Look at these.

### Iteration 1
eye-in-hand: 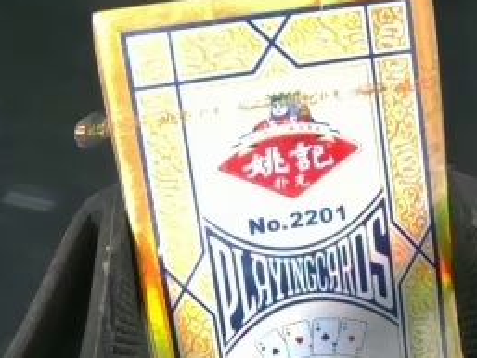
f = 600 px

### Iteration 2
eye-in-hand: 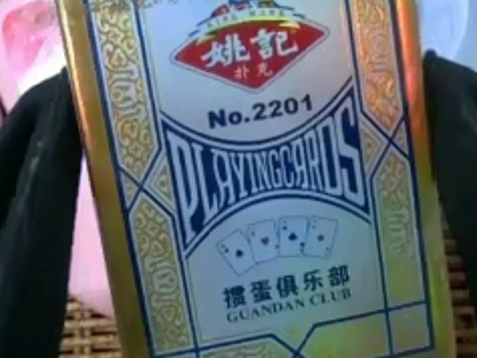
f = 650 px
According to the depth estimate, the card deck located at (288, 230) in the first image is 100 mm from the camera.
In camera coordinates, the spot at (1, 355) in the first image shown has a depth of 182 mm.
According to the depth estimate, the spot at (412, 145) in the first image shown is 103 mm from the camera.
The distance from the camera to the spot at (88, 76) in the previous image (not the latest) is 187 mm.
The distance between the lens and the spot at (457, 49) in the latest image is 178 mm.
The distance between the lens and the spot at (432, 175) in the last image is 119 mm.
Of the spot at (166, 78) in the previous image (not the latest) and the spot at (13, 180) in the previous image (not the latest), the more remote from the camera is the spot at (13, 180) in the previous image (not the latest).
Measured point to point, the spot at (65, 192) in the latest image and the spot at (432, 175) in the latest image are 64 mm apart.
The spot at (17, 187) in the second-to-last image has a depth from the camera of 184 mm.
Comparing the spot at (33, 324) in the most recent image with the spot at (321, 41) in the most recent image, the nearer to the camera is the spot at (33, 324) in the most recent image.
